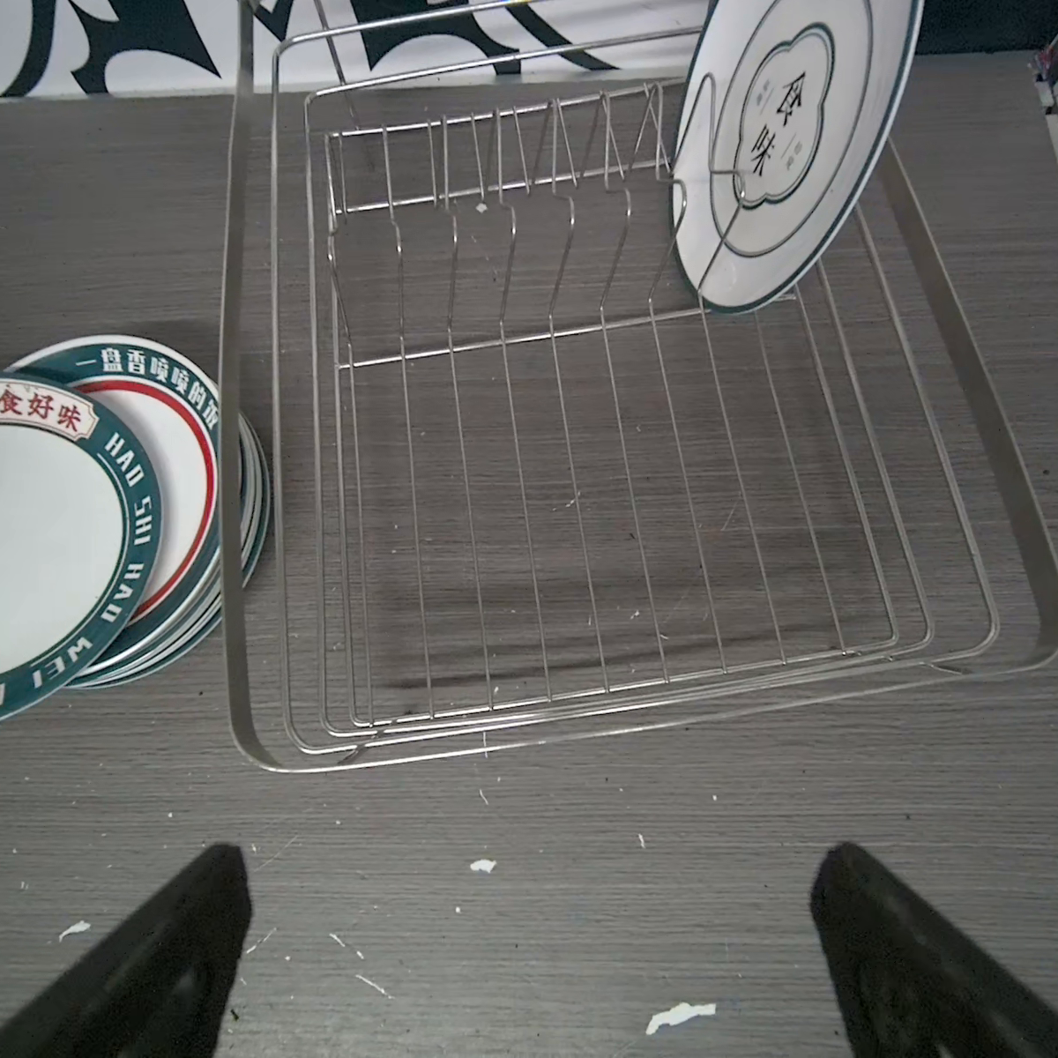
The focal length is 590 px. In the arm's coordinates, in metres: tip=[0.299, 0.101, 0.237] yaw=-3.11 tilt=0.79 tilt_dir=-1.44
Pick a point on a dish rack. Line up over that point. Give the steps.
Dish rack: at (629, 512)
Where the gripper would land: (574, 782)
Offset right in the picture ≈ 0.036 m
Offset up in the picture ≈ 0.139 m
Picture right, in the arm's axes = (cos(yaw), sin(yaw)) = (cos(-3.11), sin(-3.11)) = (-1.000, -0.032)
Picture up, in the arm's axes = (-sin(yaw), cos(yaw)) = (0.032, -1.000)
Move = offset right * picture right + offset up * picture up = 0.036 * (-1.000, -0.032) + 0.139 * (0.032, -1.000) = (-0.032, -0.140) m
Target = tip + move = (0.299, 0.101) + (-0.032, -0.140) = (0.267, -0.039) m
Length of the move = sqrt((-0.032)^2 + (-0.140)^2) = 0.144 m
Lined up already (within 0.02 m)? 0.144 >= 0.02, so no
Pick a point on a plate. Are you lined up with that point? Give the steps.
Plate: at (1, 475)
Where the gripper would land: (574, 782)
Offset right in the picture ≈ -0.298 m
Offset up in the picture ≈ 0.149 m
Picture right, in the arm's axes = (cos(yaw), sin(yaw)) = (cos(-3.11), sin(-3.11)) = (-1.000, -0.032)
Picture up, in the arm's axes = (-sin(yaw), cos(yaw)) = (0.032, -1.000)
Move = offset right * picture right + offset up * picture up = -0.298 * (-1.000, -0.032) + 0.149 * (0.032, -1.000) = (0.303, -0.139) m
Target = tip + move = (0.299, 0.101) + (0.303, -0.139) = (0.602, -0.038) m
Length of the move = sqrt(0.303^2 + (-0.139)^2) = 0.333 m
Lined up (within 0.02 m)? 0.333 >= 0.02, so no
